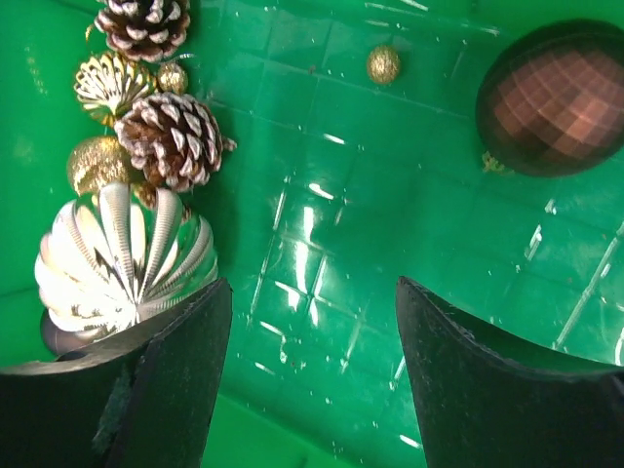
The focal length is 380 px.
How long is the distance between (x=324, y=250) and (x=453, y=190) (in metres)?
0.065

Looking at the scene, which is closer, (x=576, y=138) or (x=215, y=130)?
(x=576, y=138)

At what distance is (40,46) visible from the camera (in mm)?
167

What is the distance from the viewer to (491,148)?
13.2 centimetres

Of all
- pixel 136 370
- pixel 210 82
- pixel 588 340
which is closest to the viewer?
pixel 136 370

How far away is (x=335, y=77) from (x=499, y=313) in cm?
12.5

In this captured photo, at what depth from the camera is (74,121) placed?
0.192m

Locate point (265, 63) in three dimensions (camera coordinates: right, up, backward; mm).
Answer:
(-23, 80, -175)

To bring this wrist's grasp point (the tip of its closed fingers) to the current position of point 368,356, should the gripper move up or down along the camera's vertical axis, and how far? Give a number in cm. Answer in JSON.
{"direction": "down", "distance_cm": 4.0}

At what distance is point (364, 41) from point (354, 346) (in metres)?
0.141

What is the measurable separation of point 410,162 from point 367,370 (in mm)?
104

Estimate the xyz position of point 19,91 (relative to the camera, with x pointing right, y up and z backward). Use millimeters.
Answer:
(-131, 65, -167)

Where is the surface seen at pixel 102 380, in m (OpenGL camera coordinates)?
(-0.034, -0.023, -0.060)

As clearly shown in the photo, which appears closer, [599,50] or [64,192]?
[599,50]

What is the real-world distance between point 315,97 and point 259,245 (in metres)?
0.077

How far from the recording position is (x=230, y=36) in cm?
17.7

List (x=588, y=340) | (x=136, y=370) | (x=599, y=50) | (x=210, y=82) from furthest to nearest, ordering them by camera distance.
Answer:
(x=210, y=82)
(x=588, y=340)
(x=599, y=50)
(x=136, y=370)

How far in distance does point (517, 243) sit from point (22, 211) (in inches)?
9.15

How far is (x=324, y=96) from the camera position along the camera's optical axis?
170mm

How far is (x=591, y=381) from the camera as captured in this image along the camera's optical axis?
0.043m

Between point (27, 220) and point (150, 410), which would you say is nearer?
point (150, 410)

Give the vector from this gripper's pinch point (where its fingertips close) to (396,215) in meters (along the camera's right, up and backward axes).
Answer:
(0.038, 0.029, -0.022)

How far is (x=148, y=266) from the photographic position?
0.504 feet

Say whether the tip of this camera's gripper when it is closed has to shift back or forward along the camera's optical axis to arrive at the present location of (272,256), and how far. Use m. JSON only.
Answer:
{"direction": "forward", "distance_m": 0.047}

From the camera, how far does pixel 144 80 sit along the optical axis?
7.02 inches

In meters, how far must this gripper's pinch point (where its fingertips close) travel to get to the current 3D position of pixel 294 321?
0.057

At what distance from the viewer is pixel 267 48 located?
6.82 inches
